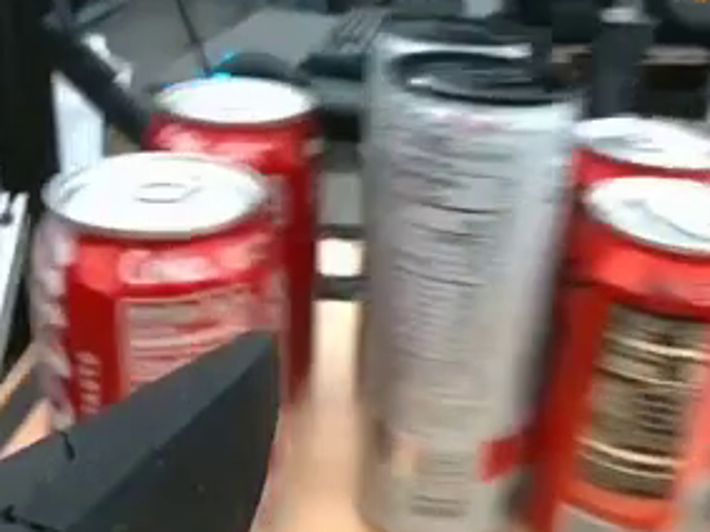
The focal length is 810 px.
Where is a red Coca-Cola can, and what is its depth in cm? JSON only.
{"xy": [156, 267], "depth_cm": 19.7}
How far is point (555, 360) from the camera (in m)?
0.25
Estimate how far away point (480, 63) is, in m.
0.24
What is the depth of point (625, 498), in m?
0.25
